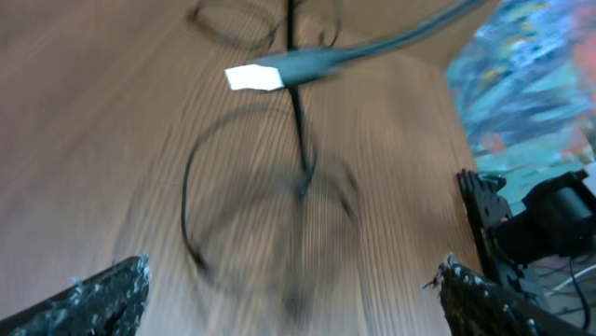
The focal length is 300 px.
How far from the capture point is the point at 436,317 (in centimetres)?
37.2

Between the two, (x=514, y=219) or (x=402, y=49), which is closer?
(x=514, y=219)

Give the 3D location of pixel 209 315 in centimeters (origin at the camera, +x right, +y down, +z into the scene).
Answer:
(-8.8, 14.6, 29.8)

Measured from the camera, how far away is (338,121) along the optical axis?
21.46 inches

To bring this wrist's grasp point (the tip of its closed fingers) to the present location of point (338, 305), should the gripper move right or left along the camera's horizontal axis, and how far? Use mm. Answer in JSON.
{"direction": "right", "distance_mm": 46}

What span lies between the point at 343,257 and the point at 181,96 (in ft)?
1.096

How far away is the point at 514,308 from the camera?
0.066 m

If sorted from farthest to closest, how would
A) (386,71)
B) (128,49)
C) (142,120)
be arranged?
(386,71), (128,49), (142,120)

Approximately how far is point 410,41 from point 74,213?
31.74 inches

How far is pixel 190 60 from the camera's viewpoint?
1.710ft

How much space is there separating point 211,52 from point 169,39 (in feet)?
0.249

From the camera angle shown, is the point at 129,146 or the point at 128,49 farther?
the point at 128,49

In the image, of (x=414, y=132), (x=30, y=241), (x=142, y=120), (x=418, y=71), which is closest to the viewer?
(x=30, y=241)

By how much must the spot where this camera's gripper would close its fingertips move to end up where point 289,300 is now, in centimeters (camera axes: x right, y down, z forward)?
(-1.0, 11.0, 23.6)

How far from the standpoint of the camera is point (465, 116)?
96.1 centimetres

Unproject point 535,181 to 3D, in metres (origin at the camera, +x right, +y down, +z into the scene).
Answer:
(0.908, 0.050, 1.148)

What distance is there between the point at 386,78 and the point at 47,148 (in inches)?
24.68

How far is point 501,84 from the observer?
86.4 centimetres

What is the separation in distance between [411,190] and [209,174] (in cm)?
31.8

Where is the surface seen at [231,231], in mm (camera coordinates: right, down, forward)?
(-80, 75, 357)

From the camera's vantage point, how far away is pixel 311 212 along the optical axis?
409 millimetres

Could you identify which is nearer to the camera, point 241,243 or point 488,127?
point 241,243

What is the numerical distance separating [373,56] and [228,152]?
0.493m

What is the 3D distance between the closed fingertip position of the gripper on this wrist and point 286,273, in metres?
0.267

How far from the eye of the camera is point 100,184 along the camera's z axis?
13.49 inches

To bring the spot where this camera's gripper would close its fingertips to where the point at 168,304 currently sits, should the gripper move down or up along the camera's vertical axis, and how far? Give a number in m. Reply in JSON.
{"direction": "down", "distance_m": 0.099}

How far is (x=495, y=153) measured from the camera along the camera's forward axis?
3.490ft
